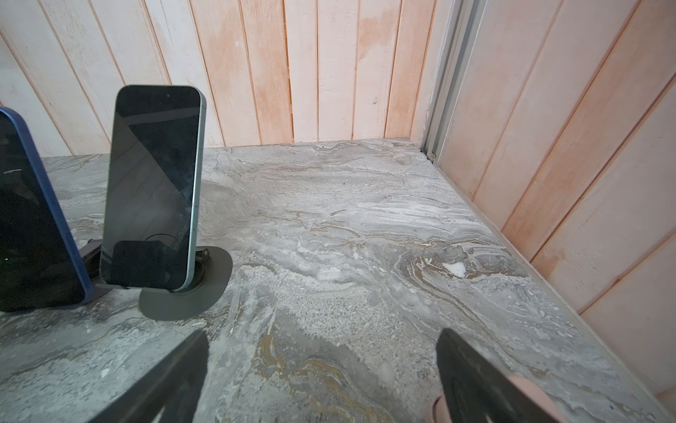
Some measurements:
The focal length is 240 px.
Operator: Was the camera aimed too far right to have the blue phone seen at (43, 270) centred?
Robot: Yes
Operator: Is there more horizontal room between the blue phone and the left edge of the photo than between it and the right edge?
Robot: No
